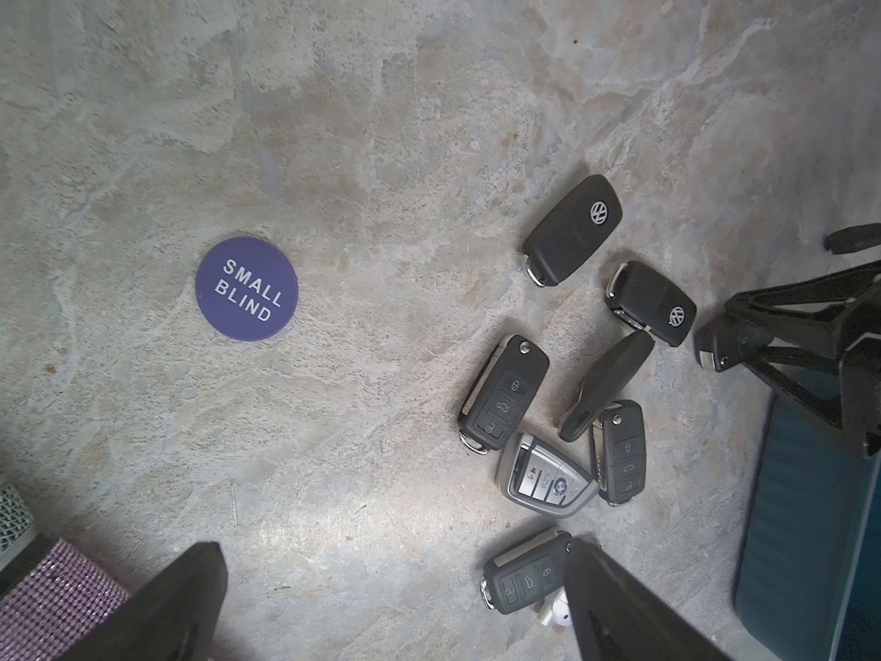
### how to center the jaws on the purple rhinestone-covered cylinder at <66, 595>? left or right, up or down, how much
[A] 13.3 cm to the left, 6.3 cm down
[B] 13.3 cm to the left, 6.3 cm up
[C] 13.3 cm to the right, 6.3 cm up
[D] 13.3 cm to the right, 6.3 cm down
A

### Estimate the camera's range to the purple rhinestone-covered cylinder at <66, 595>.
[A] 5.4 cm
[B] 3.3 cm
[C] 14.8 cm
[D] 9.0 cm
C

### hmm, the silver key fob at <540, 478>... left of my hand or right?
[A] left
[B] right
B

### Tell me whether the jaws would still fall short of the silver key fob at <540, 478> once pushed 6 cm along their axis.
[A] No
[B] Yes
B

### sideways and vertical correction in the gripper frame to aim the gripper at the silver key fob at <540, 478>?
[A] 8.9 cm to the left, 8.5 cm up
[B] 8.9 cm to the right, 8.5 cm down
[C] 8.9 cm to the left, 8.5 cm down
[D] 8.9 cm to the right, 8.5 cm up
B

